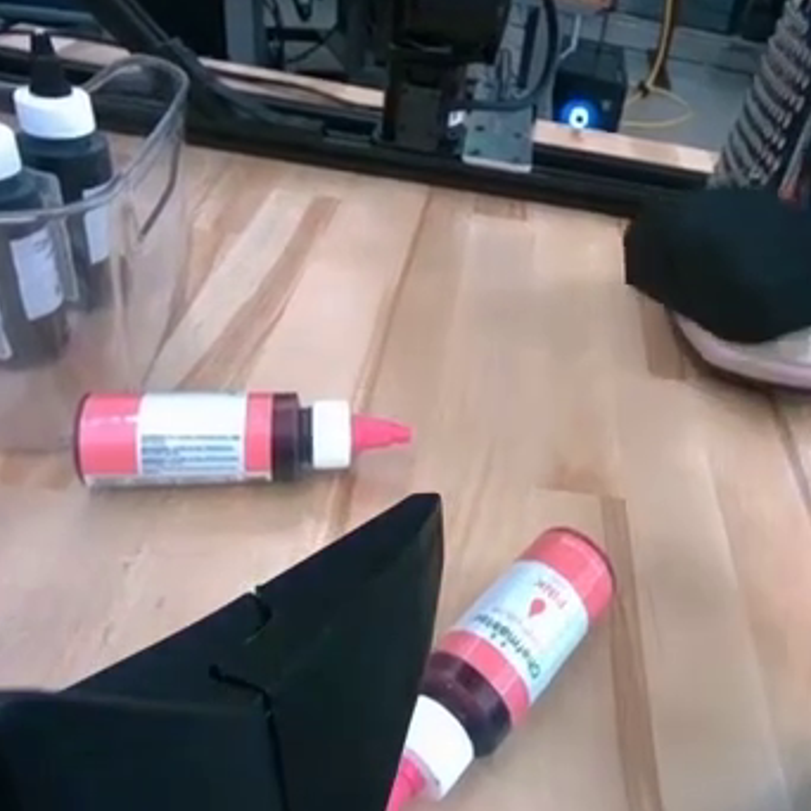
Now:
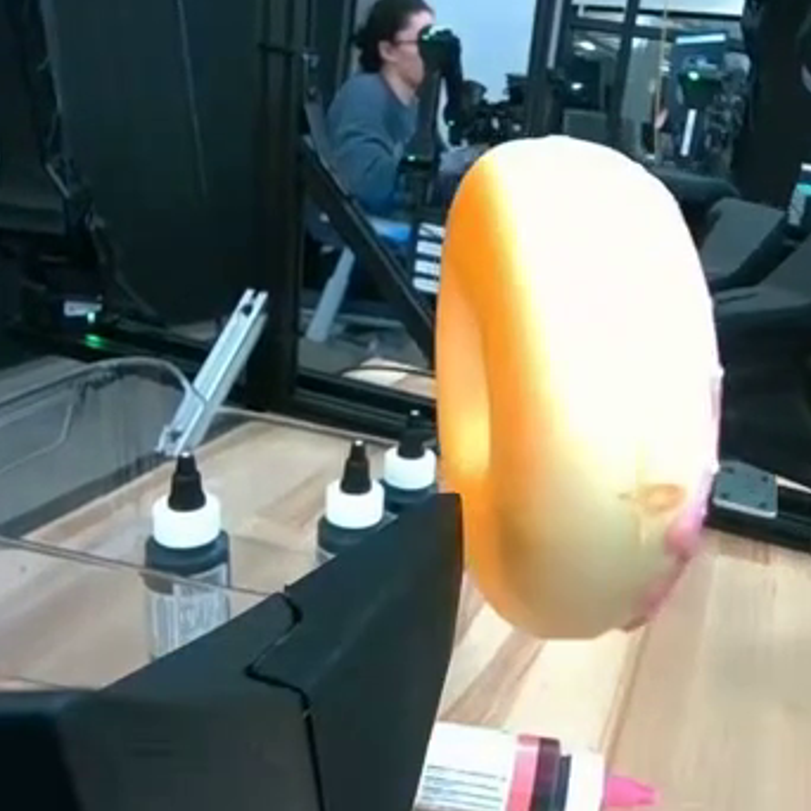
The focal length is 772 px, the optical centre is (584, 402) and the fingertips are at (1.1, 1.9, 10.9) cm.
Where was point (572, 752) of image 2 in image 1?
[314, 402]
